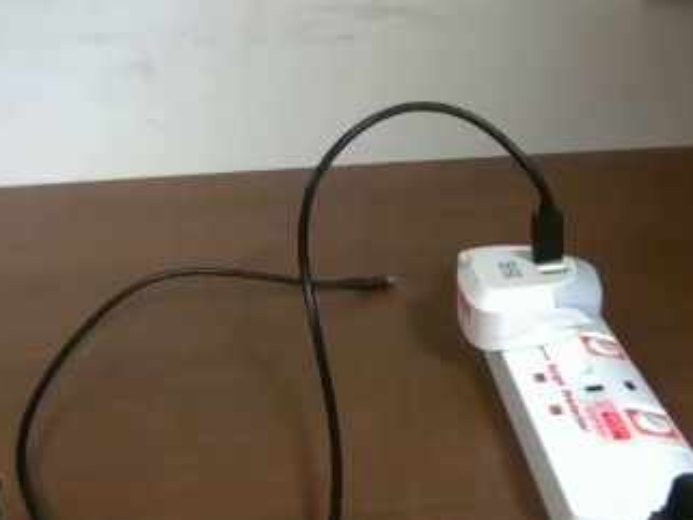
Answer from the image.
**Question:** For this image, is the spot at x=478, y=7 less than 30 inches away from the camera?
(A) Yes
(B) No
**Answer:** (A)

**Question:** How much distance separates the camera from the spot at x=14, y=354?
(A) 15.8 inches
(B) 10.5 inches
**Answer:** (A)

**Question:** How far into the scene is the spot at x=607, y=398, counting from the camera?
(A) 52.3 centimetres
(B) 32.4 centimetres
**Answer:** (B)

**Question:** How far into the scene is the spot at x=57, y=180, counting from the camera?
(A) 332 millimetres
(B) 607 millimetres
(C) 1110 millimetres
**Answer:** (B)

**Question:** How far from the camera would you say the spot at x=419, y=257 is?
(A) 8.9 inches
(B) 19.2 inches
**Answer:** (B)

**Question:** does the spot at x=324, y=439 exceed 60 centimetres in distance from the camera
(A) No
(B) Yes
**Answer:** (A)

